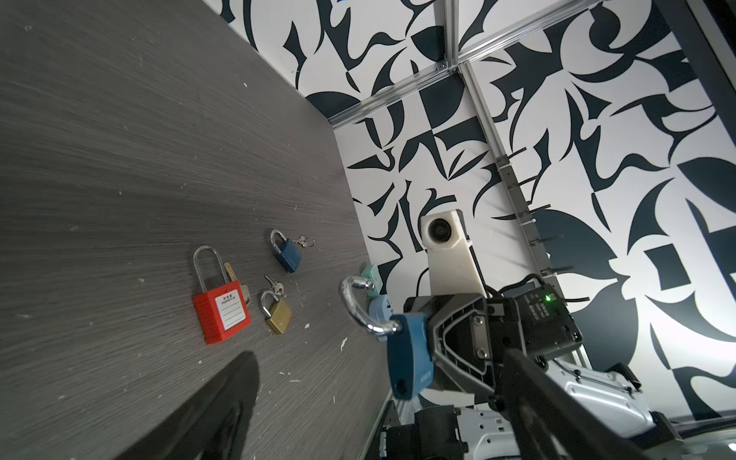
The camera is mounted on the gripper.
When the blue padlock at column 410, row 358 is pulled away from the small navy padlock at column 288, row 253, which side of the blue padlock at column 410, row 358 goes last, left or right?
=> left
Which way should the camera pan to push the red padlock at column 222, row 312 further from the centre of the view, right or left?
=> right
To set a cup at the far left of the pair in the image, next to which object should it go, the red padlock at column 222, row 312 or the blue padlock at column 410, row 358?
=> the red padlock
